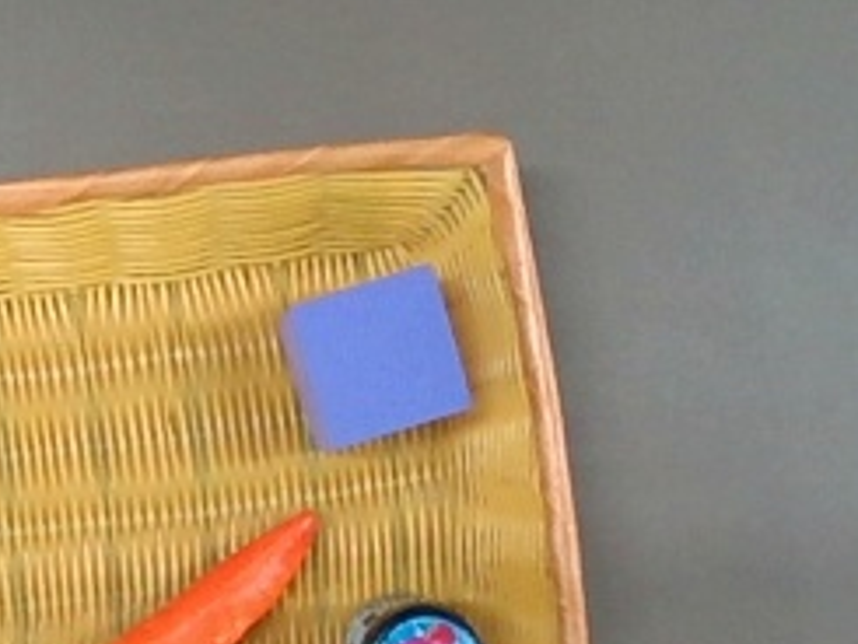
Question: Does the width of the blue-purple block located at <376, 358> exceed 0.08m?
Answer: No.

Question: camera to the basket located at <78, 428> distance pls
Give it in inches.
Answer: Depth: 24in.

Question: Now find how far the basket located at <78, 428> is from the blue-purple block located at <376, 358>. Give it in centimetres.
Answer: I'd say 14cm.

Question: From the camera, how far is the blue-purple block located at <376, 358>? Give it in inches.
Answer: 22in.

